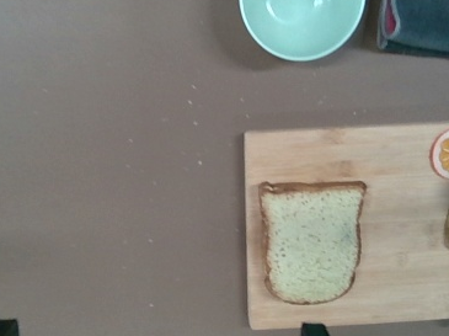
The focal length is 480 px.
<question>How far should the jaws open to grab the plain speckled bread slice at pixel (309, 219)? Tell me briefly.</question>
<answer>About 0.107 m.</answer>
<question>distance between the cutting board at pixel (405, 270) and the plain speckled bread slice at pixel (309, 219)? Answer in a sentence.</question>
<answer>My estimate is 0.138 m.</answer>
